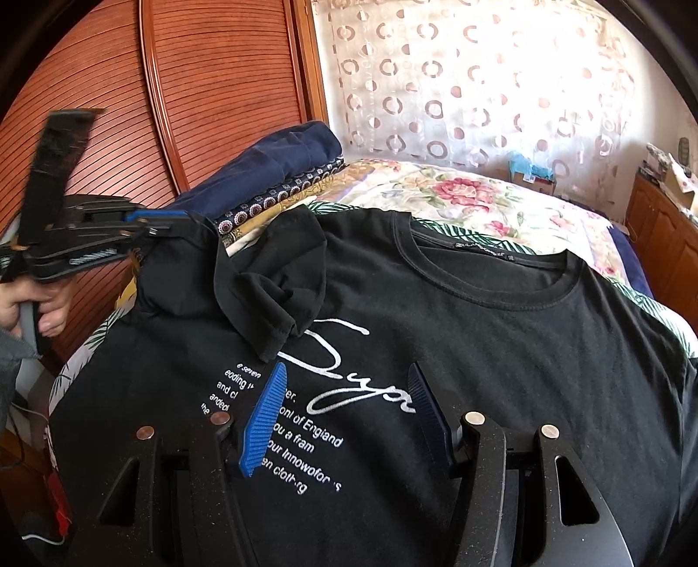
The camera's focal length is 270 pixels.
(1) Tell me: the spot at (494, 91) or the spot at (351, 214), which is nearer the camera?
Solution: spot at (351, 214)
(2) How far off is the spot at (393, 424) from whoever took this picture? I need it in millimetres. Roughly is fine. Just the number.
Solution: 135
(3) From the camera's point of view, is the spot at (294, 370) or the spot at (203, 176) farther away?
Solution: spot at (203, 176)
